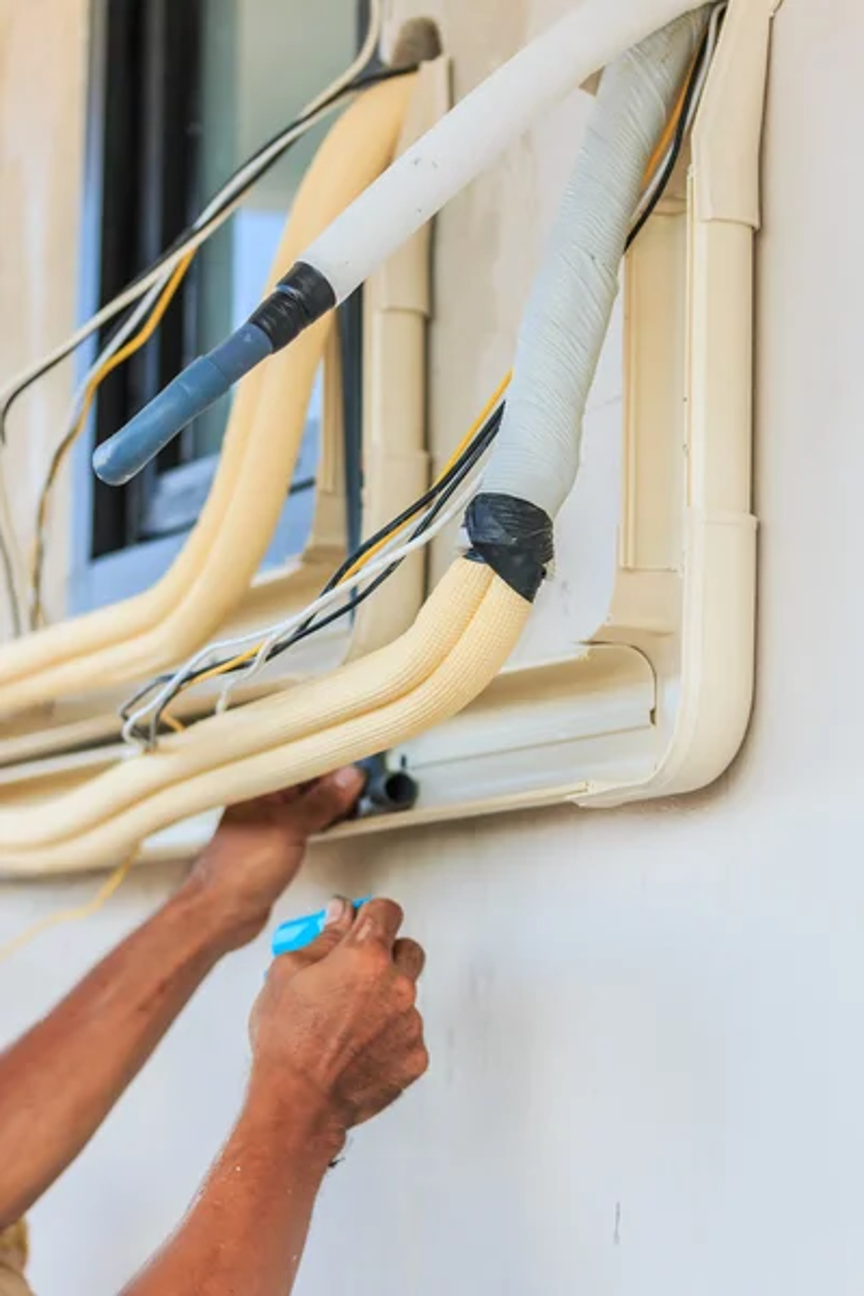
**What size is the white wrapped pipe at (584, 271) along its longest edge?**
0.29 meters or so.

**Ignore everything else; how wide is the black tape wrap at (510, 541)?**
It's about 0.05 meters across.

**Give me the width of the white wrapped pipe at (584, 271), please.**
Just about 0.04 meters.

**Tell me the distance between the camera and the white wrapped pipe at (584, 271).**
Roughly 1.35 meters.

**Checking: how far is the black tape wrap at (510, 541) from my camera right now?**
Depth: 1.32 meters.

